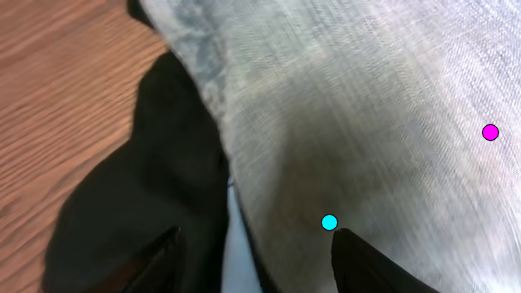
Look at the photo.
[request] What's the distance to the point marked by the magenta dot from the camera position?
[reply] approximately 0.081 m
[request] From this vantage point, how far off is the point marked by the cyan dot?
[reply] approximately 0.096 m
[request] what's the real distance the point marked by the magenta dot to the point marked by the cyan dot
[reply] approximately 0.058 m
